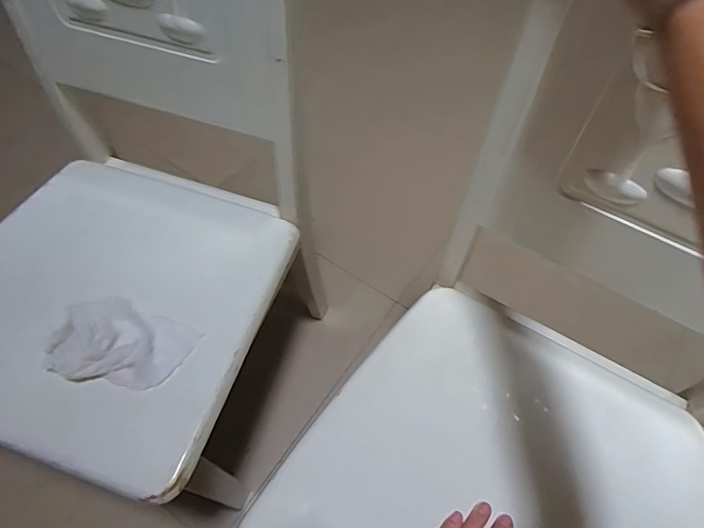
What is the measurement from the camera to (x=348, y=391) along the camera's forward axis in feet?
1.677

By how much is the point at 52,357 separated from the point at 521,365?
554mm

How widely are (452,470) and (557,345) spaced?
0.203 meters

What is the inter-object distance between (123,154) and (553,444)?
867mm

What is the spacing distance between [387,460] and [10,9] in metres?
0.709

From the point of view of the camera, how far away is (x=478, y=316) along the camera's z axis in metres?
0.563

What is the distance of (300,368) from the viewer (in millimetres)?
1067

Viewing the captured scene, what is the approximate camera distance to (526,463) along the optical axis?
1.539 ft

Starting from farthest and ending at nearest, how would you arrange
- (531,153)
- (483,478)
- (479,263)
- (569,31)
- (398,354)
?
(479,263) > (398,354) > (483,478) > (531,153) > (569,31)

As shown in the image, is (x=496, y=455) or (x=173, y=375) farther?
(x=173, y=375)

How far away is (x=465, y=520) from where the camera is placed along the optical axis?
1.461 ft

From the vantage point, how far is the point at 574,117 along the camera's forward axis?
38.5cm

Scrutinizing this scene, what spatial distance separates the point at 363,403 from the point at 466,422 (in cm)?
12.0

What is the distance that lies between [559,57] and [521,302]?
36.0 centimetres

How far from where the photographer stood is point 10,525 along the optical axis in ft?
2.550

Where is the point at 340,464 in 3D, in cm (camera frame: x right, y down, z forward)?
(-1.1, 21.7, 48.2)

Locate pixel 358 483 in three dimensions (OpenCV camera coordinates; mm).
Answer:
(8, 236, 479)

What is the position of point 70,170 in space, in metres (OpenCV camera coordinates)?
(-0.451, -0.150, 0.750)

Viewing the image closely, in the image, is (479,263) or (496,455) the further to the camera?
(479,263)

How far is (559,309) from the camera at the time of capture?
61.2cm

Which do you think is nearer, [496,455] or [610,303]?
[496,455]

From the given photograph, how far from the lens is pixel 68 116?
690 millimetres

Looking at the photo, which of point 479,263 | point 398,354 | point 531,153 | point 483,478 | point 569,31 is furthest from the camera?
point 479,263
